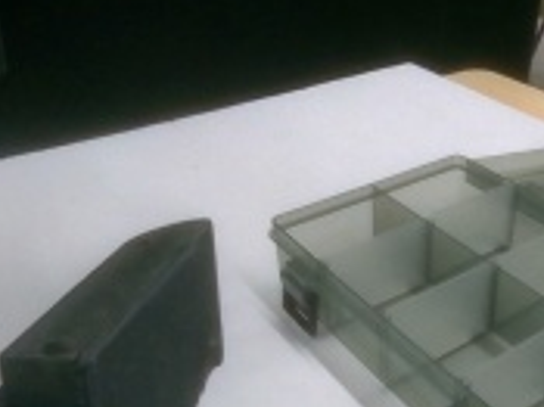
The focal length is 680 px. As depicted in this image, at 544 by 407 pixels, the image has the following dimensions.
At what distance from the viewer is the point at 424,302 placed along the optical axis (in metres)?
0.282

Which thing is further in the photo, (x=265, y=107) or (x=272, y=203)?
(x=265, y=107)

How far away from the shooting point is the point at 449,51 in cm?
116.8

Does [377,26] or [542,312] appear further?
[377,26]

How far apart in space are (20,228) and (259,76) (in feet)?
1.893

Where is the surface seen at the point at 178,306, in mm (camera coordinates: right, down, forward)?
(-9, 11, 74)

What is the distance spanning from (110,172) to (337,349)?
0.246 metres

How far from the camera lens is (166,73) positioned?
2.929ft

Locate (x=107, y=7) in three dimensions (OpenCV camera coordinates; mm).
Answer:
(-182, -223, 824)

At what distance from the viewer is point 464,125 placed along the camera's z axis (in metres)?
0.529

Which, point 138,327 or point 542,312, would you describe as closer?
point 138,327

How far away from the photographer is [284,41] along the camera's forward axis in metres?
0.969

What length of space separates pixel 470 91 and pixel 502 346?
1.111ft

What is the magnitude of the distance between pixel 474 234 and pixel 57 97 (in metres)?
0.609

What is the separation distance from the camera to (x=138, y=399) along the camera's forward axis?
0.064 m

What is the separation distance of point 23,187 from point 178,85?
44.8 centimetres

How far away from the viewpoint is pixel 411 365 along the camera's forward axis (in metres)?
0.257

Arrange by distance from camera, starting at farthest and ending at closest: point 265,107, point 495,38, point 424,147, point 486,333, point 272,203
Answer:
point 495,38
point 265,107
point 424,147
point 272,203
point 486,333

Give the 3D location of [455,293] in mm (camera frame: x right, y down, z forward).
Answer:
(81, 40, 289)

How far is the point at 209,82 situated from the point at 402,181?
59.0cm

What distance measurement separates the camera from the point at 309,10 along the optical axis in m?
0.970

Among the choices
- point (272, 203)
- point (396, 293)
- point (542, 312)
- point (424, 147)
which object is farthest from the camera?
point (424, 147)

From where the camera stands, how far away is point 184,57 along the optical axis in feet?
2.945
